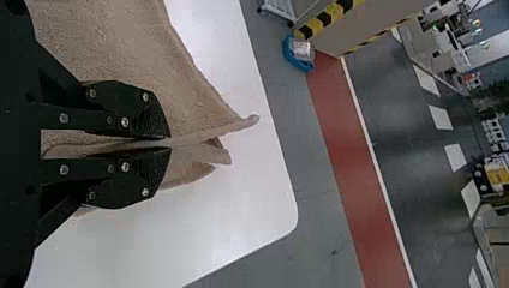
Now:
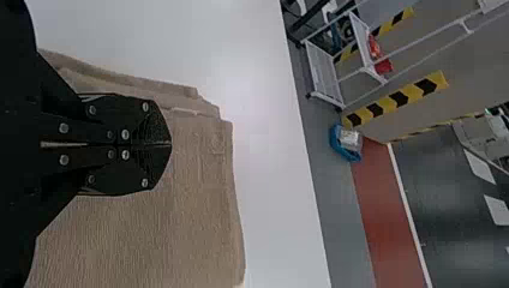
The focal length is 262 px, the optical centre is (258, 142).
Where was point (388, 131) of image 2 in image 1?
[339, 43]
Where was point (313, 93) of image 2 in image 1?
[264, 5]
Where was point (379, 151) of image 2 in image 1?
[334, 66]
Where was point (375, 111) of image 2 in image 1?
[324, 19]
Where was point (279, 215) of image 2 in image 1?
[209, 16]
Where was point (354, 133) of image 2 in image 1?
[306, 44]
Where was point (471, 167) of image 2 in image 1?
[419, 81]
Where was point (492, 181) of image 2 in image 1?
[437, 94]
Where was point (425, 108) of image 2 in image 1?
[369, 12]
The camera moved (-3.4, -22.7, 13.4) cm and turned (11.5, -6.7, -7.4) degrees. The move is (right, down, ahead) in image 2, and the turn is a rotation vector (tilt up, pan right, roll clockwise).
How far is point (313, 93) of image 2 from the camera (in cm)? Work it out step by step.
Same point in image 1: (264, 5)
Lens distortion: small
Corrected for the turn = (264, 5) rotated by (-11.5, 6.7, 7.4) degrees = (306, 69)
Parallax in y = 69 - 93 = -24 px
Pixels from centre = 69 - 142 = -73 px
Depth = (focal length · move down - pixels from centre · move ahead) / parallax = (262 · (-22.7) - (-73) · 13.4) / (-24) = (-5947.4 - (-978.2)) / (-24) = -4969.2 / (-24) = 207.0 cm
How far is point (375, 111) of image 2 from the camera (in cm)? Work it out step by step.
Same point in image 1: (324, 19)
Lens distortion: small
Corrected for the turn = (324, 19) rotated by (-11.5, 6.7, 7.4) degrees = (364, 86)
Parallax in y = 86 - 111 = -25 px
Pixels from centre = 86 - 142 = -56 px
Depth = (focal length · move down - pixels from centre · move ahead) / parallax = (262 · (-22.7) - (-56) · 13.4) / (-25) = (-5947.4 - (-750.4)) / (-25) = -5197 / (-25) = 207.9 cm
